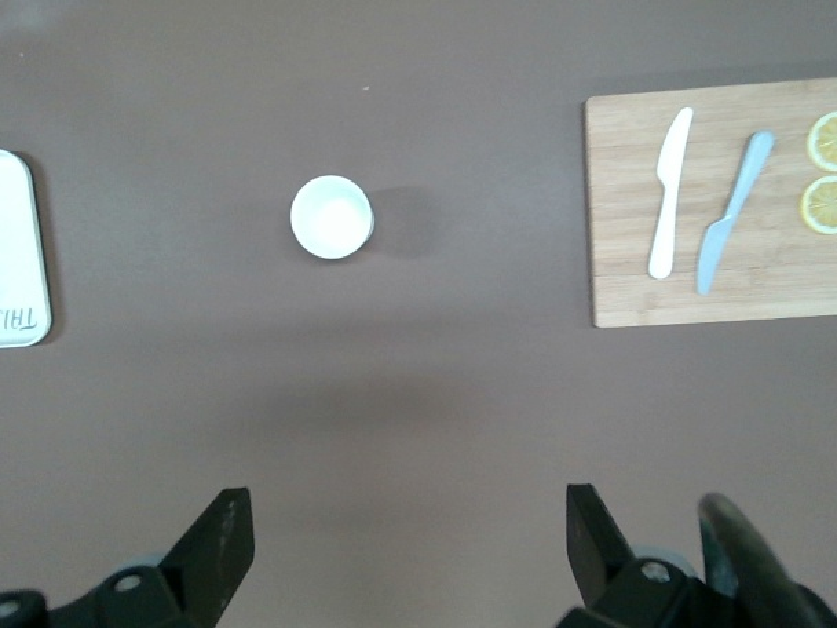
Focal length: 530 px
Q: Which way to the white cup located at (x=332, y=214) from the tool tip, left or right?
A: left
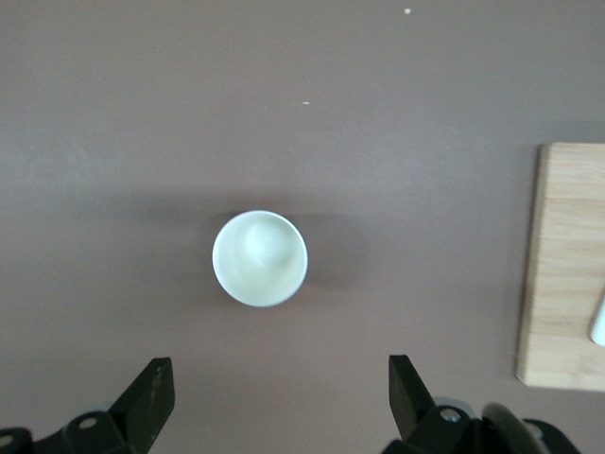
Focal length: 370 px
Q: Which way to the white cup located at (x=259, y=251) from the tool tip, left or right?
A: left
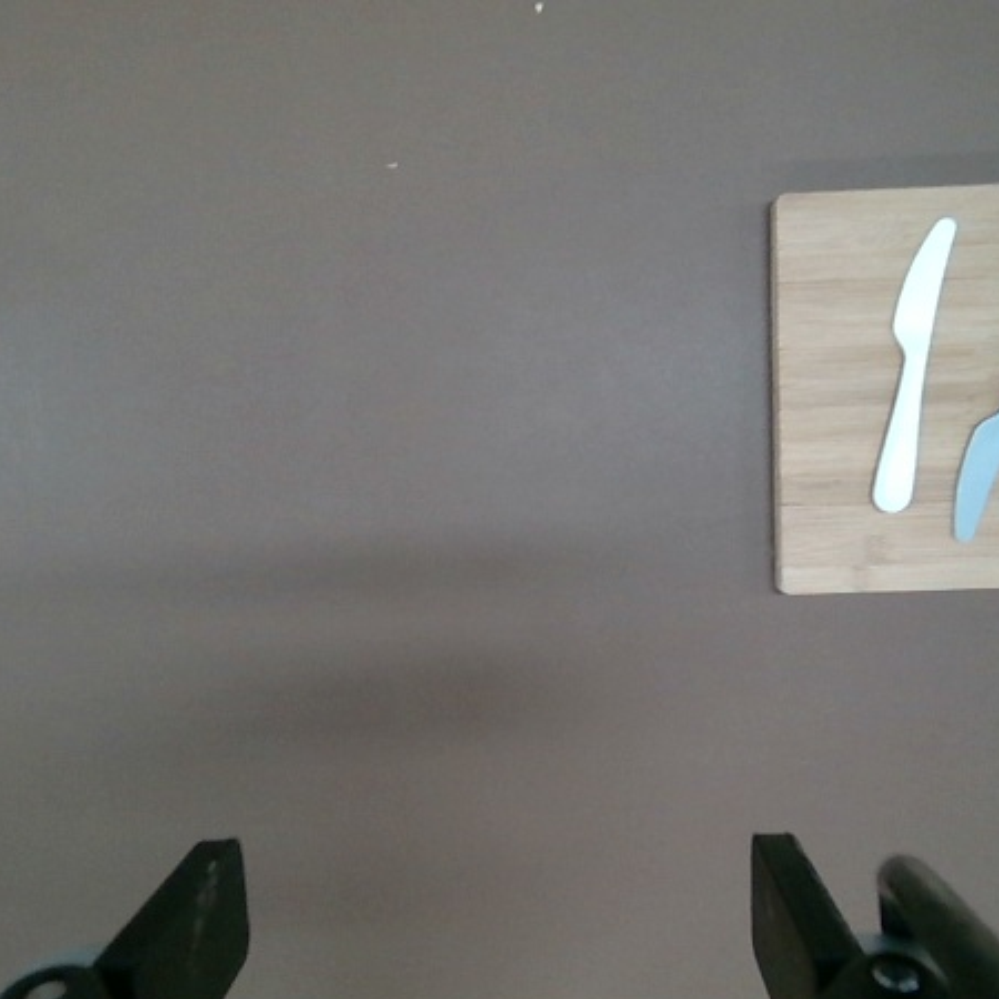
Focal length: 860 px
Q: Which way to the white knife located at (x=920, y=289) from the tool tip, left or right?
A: right
